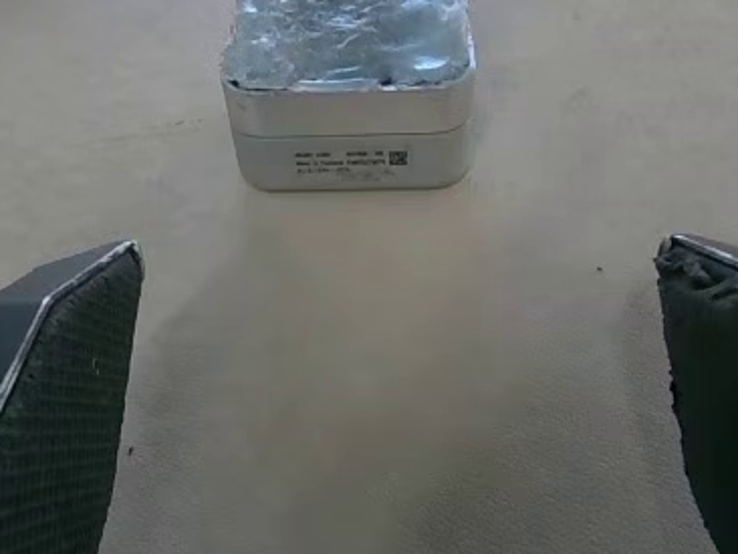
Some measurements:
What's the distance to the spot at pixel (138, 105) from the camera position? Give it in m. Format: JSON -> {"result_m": 0.156}
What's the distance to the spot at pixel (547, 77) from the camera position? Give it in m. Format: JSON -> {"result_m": 0.154}
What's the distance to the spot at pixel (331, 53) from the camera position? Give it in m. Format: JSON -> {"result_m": 0.129}
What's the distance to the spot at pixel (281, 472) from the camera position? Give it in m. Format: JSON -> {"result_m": 0.104}
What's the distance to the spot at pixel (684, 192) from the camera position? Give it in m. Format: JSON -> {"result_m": 0.132}
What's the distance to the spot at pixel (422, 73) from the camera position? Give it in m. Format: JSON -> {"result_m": 0.125}
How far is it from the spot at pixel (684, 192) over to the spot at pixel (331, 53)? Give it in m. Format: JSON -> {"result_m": 0.062}
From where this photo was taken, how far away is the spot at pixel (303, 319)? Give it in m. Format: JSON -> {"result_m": 0.120}
